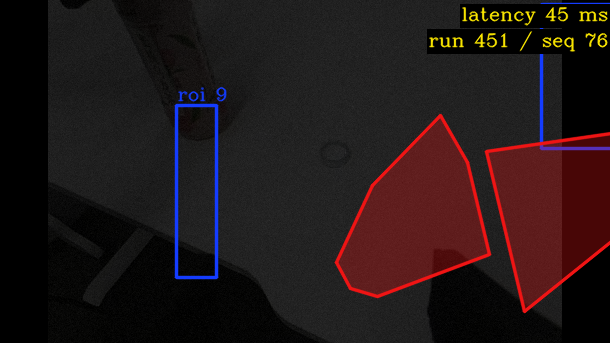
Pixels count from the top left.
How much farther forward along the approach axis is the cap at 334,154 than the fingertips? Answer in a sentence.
That'd be 319mm.
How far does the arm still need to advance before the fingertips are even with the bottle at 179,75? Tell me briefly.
The bottle at 179,75: 302mm.
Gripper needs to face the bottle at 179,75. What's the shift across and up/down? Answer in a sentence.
Go 126mm to the left and 10mm up.
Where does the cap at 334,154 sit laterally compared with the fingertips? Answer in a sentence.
I'd say 15mm to the right.
